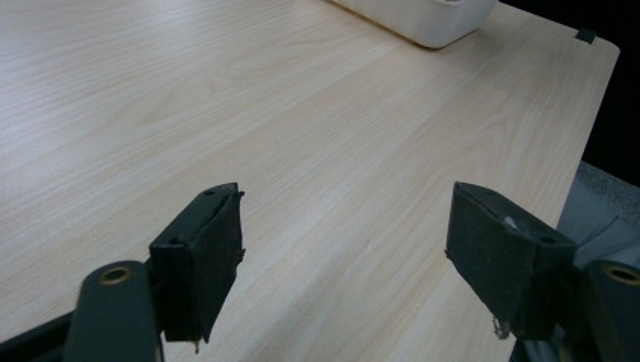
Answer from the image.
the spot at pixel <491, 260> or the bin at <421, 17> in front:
The spot at pixel <491, 260>
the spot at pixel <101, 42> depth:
10.8 inches
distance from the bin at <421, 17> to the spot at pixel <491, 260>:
12.2 inches
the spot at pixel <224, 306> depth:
5.9 inches
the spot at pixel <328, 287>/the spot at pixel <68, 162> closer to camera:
The spot at pixel <328, 287>
